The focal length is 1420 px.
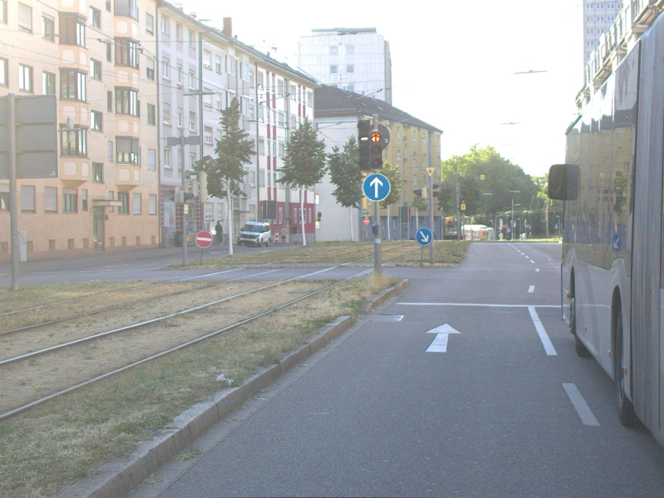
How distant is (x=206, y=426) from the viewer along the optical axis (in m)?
9.81

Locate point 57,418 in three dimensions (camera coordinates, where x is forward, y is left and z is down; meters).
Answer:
(10.62, 2.06, 1.26)

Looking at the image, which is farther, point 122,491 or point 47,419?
point 47,419

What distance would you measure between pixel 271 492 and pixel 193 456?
1.37 metres

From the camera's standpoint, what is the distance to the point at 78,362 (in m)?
15.3

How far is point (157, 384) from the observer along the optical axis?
12.4m

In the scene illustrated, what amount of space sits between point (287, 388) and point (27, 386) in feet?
7.79

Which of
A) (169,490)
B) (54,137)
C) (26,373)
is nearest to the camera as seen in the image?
(169,490)

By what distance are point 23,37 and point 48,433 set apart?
56.0m

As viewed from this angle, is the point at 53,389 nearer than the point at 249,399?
No

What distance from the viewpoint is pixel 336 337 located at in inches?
702

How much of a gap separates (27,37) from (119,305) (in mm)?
40864

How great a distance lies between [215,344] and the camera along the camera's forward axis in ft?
56.0

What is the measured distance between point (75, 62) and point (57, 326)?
168 feet

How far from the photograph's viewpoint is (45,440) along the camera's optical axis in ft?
30.6

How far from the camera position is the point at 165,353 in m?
16.4

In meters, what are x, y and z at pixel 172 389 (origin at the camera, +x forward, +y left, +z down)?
(11.77, 1.32, 1.15)

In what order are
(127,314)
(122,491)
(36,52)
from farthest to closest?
(36,52), (127,314), (122,491)

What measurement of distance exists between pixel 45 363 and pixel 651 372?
298 inches

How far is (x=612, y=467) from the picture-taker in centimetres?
898

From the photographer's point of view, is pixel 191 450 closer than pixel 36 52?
Yes

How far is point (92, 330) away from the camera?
65.4 ft

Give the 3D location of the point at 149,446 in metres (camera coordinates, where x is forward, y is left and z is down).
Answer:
(8.72, 1.12, 1.20)
